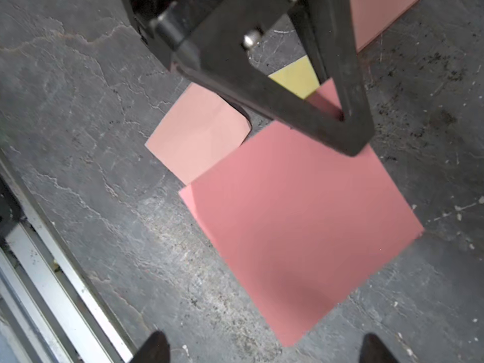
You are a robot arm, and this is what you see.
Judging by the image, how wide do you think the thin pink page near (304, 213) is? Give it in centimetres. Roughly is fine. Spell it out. Eight centimetres
